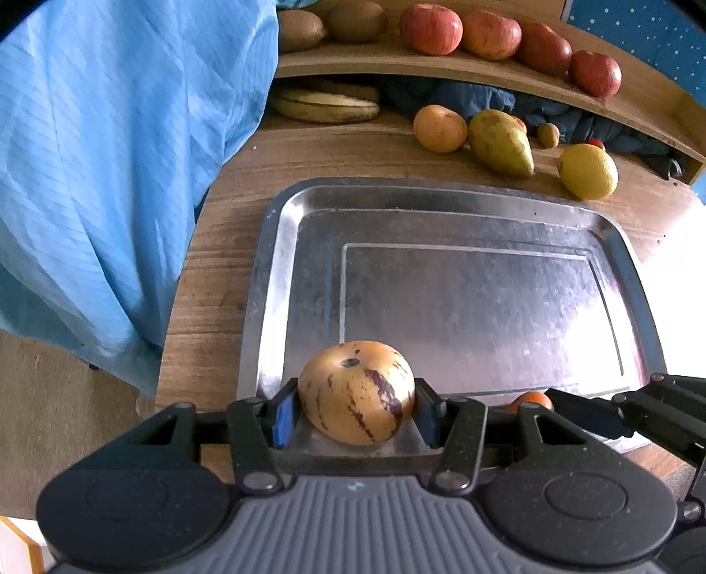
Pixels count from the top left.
Estimate the camera's range to the pale yellow melon @ 356,390. In centimeters, please.
11.7 cm.
Give me the range from the camera to the big steel tray @ 463,287. In centimeters, please.
Its depth is about 20.7 cm.
What distance is the blue cloth @ 110,154 from the camera at? In centimeters, please.
It's roughly 14.9 cm from the lens.
Estimate the distance from the camera to the wooden bench @ 230,247. In centimeters, please.
The wooden bench @ 230,247 sits about 22.2 cm away.
Does the gap between the lens and the orange-yellow round fruit @ 440,128 exceed 50 cm?
No.
Compute the depth of the surface at 455,319 in camera coordinates. In centimeters, please.
Approximately 19.7 cm.
Quick one: depth of the green-yellow mango @ 501,144? In centimeters, please.
Estimated at 22.6 cm.
